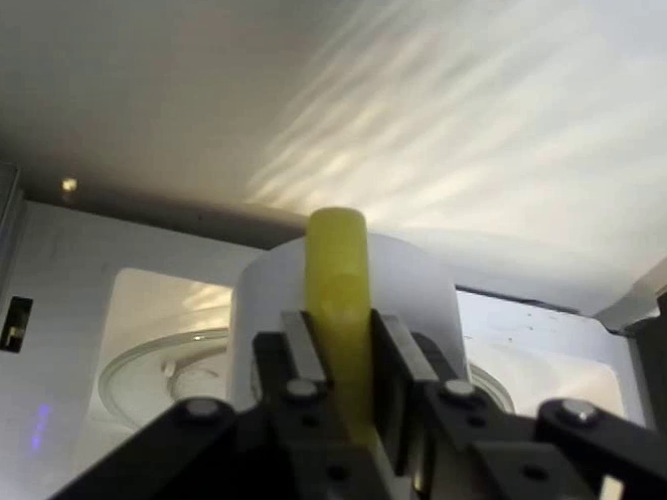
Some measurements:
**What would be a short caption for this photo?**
Black gripper with a yellow rod against white surfaces

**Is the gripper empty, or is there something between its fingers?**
There is something between the gripper's fingers.

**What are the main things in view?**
black gripper fingers, yellow rod, white rounded object, white panel with openings, circular rims

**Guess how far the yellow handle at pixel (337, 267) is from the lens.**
The yellow handle at pixel (337, 267) is at a depth of 17.4 centimeters.

